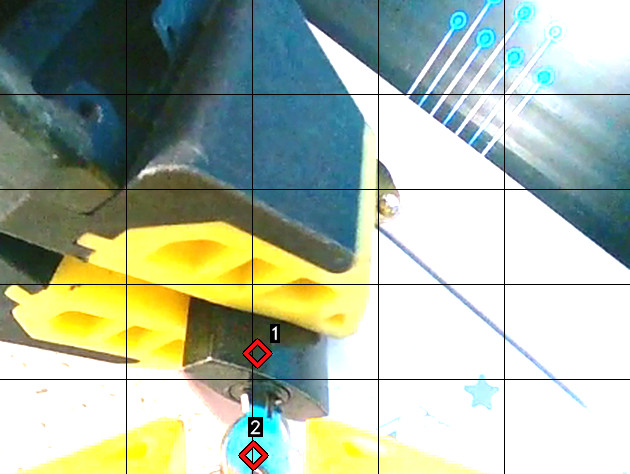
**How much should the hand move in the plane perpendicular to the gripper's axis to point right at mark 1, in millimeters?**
2 mm to the right, 9 mm up.

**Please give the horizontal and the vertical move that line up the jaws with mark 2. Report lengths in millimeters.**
2 mm to the right, 4 mm down.

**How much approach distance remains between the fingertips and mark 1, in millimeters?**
13 mm.

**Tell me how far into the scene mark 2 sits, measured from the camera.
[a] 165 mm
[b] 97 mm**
b

